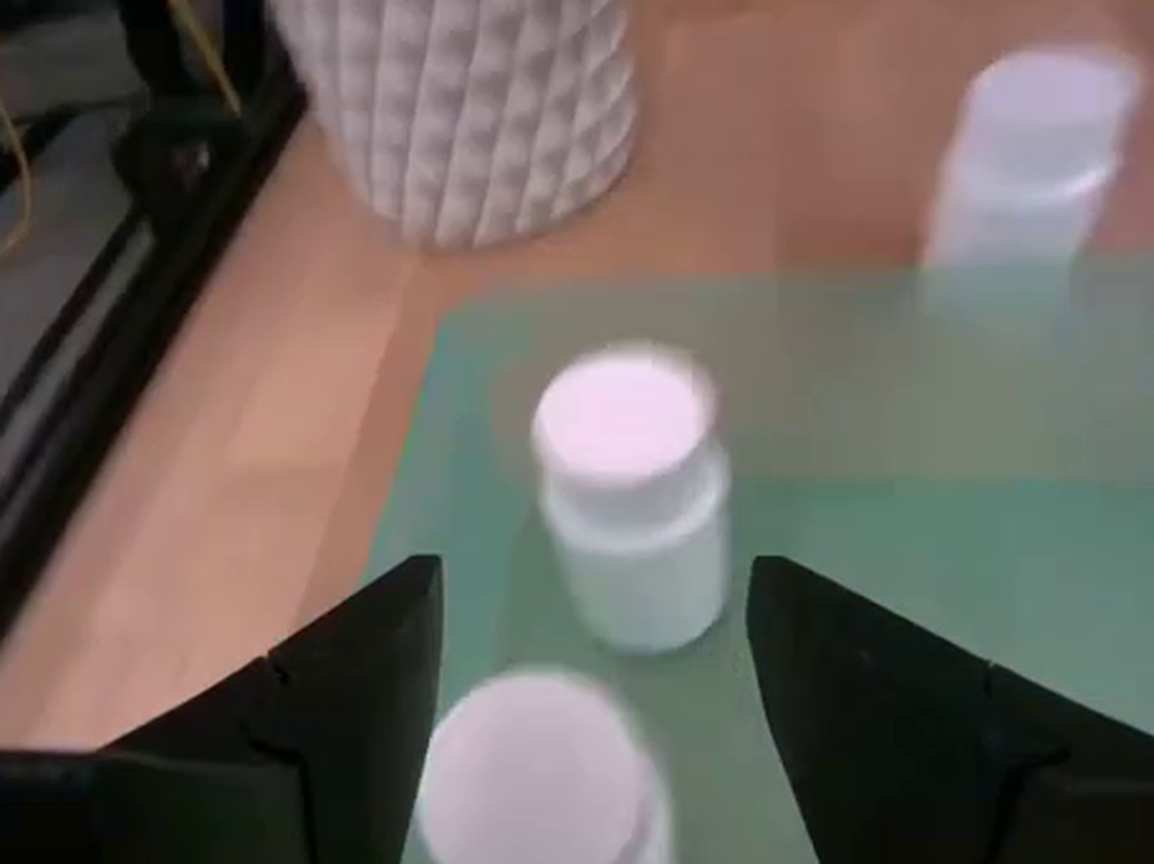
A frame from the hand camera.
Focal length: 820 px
### Let me know whether the bottle @ (632, 461) exceeds 29 mm in width. (Y/N)
Y

